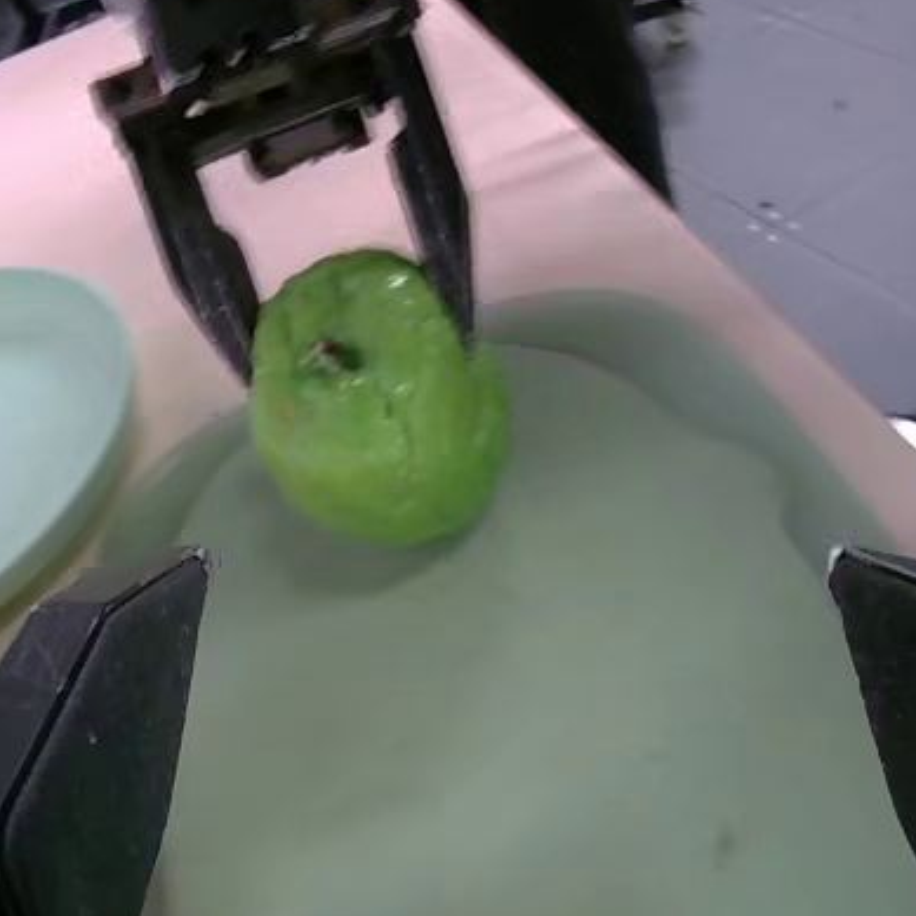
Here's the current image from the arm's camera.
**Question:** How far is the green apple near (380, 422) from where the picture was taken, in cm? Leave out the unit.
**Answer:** 21.6

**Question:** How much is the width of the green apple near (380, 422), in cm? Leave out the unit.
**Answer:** 6.6

